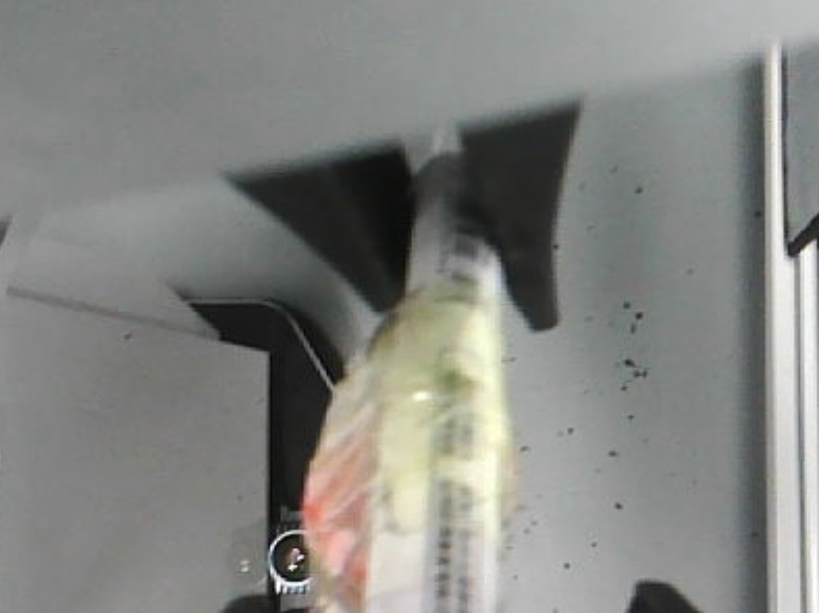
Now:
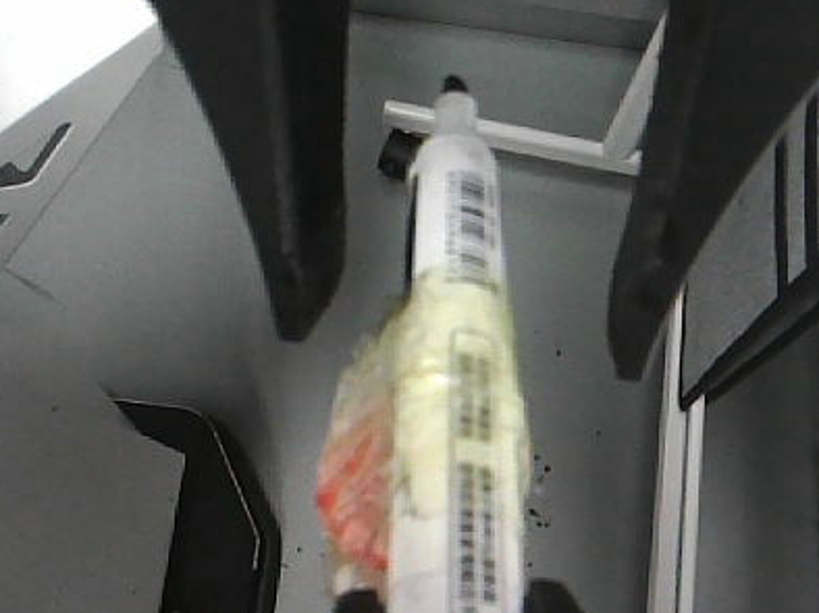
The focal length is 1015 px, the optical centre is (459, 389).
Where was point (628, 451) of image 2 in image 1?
[725, 286]
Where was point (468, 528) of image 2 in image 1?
moved
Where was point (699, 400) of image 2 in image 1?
[810, 245]
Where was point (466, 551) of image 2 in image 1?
moved
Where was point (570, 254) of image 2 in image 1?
hidden
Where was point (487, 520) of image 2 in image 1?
moved
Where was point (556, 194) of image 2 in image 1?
hidden
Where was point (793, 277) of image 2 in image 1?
out of view
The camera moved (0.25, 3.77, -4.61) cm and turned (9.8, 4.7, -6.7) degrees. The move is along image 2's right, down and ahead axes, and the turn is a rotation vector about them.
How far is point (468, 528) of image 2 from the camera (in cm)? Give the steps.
Same point in image 1: it moved, so can't triangulate
Depth by eye ~ 10.7 cm
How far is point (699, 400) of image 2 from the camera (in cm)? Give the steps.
Same point in image 1: (810, 245)
Lens distortion: small
Corrected for the turn = (810, 245) rotated by (-9.8, -4.7, 6.7) degrees = (721, 456)
Parallax in y = 456 - 400 = 56 px
Pixels from centre = 456 - 389 = 67 px
Depth = (focal length * move down - pixels from centre * move ahead) / parallax = (1015 * 3.77 - 67 * (-4.61)) / 56 = (3826.55 - (-308.87)) / 56 = 4135.42 / 56 = 73.8 cm
